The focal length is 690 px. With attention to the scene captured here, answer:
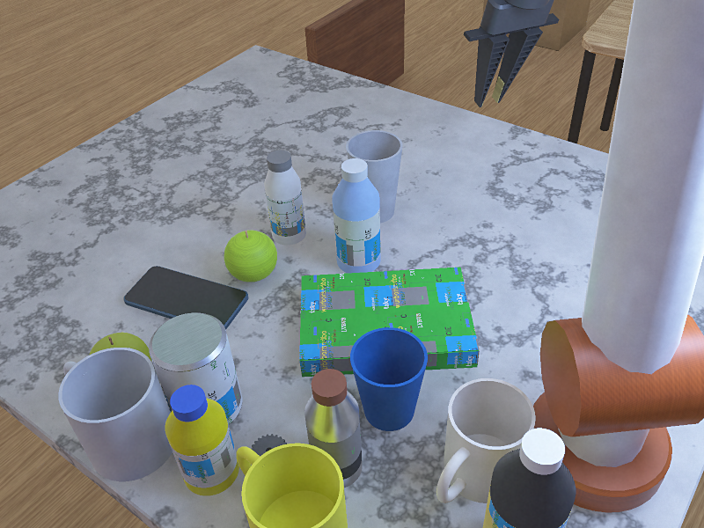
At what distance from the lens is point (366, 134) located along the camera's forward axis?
3.027ft

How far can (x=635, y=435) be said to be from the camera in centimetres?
59.6

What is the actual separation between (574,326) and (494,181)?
0.473m

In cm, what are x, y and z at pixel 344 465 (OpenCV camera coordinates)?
(-0.7, 18.5, 63.6)

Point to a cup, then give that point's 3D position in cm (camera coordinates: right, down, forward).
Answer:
[382, 168], at (3.8, -12.1, 88.0)

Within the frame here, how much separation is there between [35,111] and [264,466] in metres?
2.274

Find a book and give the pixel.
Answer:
(385,304)

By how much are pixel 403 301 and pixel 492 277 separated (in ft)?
0.440

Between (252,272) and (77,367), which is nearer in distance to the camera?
(77,367)

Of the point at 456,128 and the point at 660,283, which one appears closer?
the point at 660,283

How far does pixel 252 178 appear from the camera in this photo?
1043 millimetres

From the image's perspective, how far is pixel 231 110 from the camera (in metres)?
1.195

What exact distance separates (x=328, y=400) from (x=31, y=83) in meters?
2.522

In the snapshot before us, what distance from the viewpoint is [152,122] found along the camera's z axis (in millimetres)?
1175

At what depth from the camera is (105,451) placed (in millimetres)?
639

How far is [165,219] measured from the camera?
3.207 ft

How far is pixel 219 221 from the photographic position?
96.9 centimetres

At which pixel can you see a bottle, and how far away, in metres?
(335, 422), 0.595 metres

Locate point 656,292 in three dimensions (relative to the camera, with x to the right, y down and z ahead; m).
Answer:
(0.220, 0.021, 0.501)

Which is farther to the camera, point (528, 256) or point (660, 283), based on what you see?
point (528, 256)
